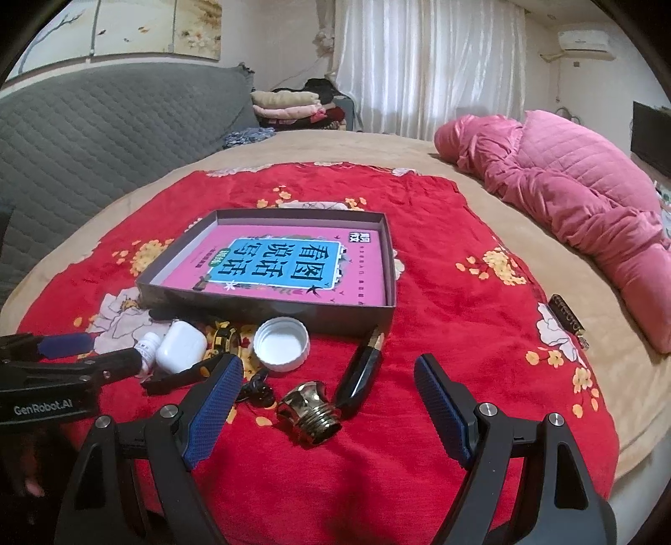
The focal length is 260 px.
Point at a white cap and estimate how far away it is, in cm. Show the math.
Position in the image: (280, 339)
Edges: (253, 344), (309, 344)
Apparent span = 309 - 253 = 56 px
Real span ~ 5.1 cm
Depth = focal length * real span / apparent span = 260 * 5.1 / 56 = 23.7 cm
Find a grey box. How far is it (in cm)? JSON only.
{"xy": [350, 320], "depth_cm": 23.3}
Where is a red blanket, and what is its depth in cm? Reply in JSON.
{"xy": [383, 481], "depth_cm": 13.4}
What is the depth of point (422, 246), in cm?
37.8
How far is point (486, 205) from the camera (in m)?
0.581
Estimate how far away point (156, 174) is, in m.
0.801
